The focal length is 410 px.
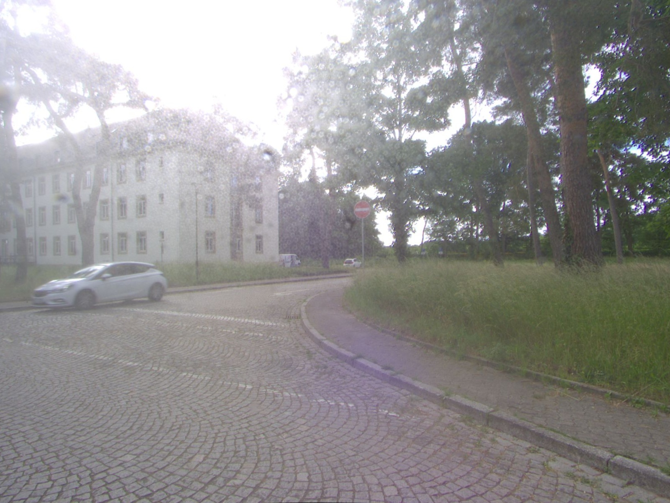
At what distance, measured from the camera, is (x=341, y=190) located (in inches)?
693

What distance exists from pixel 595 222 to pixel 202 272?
19316 millimetres

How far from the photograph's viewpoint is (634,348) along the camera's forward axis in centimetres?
506

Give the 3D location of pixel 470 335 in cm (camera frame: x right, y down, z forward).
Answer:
(215, 128, 661)

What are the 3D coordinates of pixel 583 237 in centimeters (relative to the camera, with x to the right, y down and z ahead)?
(576, -31, 983)

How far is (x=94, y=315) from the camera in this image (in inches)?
422

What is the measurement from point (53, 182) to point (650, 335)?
187ft

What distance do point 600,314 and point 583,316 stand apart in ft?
2.00

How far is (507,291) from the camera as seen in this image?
6.60m

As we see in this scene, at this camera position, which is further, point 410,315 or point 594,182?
point 594,182

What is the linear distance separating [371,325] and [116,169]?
139ft

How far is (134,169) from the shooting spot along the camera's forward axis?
1618 inches

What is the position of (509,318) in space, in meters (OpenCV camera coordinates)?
(2.54, 0.95, 6.13)

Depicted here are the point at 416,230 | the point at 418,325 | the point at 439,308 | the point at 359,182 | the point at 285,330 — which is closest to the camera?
the point at 418,325

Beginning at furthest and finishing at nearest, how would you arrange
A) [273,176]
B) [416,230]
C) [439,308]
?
[273,176]
[416,230]
[439,308]

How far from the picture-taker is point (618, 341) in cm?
537

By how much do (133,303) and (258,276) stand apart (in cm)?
1335

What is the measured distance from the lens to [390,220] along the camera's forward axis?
1963 cm

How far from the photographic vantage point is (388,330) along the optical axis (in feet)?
26.9

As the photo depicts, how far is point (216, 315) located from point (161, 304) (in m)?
3.63

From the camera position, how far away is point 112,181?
42564 mm

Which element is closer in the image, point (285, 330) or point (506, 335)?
point (506, 335)
